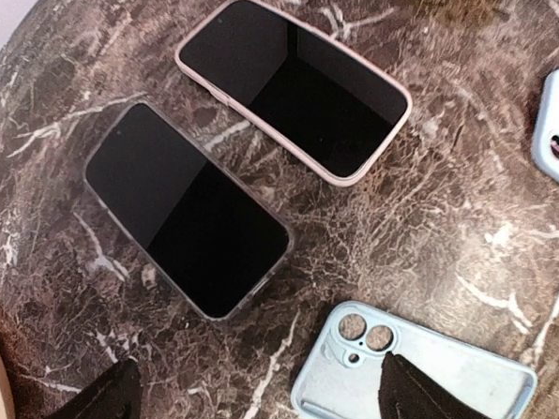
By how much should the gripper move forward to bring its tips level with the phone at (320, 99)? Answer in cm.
around 12.7 cm
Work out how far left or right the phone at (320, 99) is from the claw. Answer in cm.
3.6 cm to the right
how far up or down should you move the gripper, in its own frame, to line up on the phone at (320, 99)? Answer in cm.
7.2 cm up
